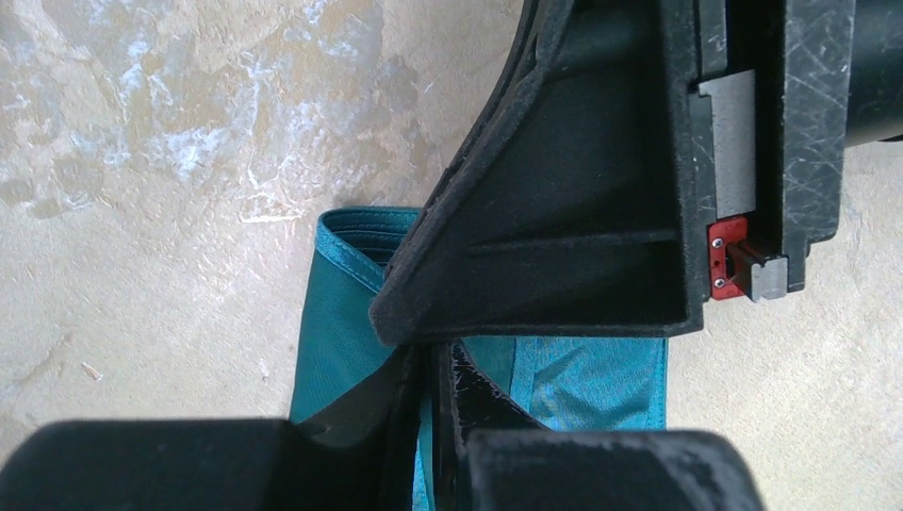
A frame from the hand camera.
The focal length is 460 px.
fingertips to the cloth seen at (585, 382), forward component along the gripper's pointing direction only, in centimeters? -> approx. 0.9 cm
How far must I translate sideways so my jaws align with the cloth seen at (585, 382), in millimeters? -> right: 60 mm
